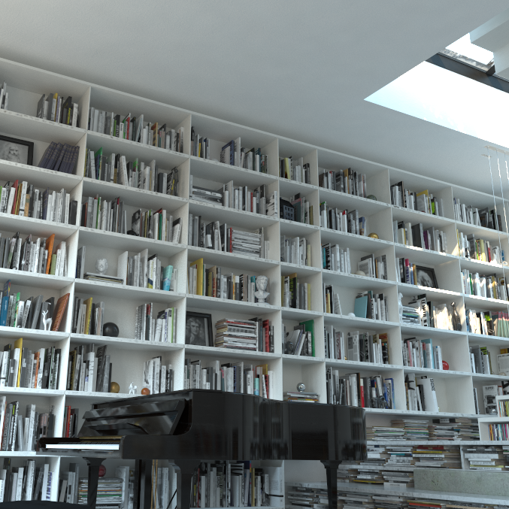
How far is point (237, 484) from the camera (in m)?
4.851
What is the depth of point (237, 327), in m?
5.217
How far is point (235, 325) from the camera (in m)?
5.225
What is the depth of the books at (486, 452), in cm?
429.1
